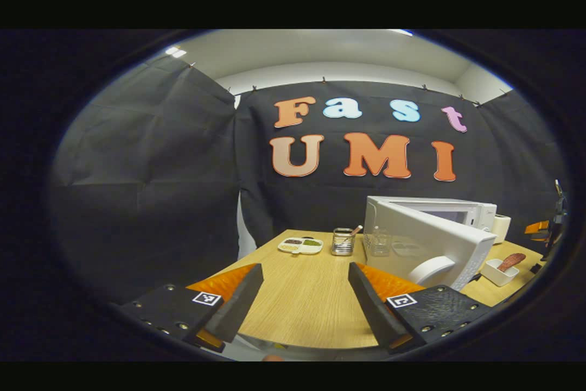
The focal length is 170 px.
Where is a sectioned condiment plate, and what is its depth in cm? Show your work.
Pixel: (295, 245)
Endpoints: (279, 244), (322, 247)
Size in the image = √((322 - 279)² + (247 - 244)²) = 43 px
Physical size ≈ 16.3 cm
Depth = focal length × physical size / size in the image = 170 × 16.3 / 43 = 64.4 cm
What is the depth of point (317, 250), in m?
0.614
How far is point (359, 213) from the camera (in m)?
0.923
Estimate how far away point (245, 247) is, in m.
1.126
